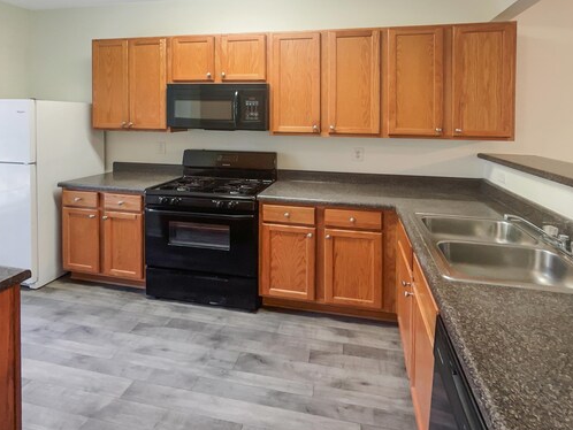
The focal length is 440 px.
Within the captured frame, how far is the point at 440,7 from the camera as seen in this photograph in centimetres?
335

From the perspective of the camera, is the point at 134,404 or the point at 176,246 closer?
the point at 134,404

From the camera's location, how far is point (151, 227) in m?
3.32

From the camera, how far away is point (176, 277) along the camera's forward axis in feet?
10.9

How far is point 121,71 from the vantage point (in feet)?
11.9

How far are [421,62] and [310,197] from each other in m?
1.22

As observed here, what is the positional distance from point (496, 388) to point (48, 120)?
3.60m

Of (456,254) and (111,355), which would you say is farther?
(111,355)

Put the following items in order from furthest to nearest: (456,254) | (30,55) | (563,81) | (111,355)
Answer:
(30,55) → (563,81) → (111,355) → (456,254)

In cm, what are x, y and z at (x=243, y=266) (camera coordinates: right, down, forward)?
(-32, 38, 319)

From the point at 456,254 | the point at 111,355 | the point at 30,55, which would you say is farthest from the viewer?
the point at 30,55

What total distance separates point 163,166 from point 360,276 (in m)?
2.10

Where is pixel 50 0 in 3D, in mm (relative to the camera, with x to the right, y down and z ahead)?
(-2098, -1901, 3796)

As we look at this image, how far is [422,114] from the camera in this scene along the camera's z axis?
314 cm

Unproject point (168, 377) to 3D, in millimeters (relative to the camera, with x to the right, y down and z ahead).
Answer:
(-649, 894, 2354)

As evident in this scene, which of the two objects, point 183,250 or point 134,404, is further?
point 183,250

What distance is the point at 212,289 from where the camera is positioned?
129 inches

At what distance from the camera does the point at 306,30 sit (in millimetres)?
3493

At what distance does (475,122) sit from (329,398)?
2.08 metres

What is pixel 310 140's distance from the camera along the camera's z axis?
3.66 metres

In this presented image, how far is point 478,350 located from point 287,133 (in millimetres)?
2615

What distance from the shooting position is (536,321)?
1.13 m

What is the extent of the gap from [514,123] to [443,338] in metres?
2.45
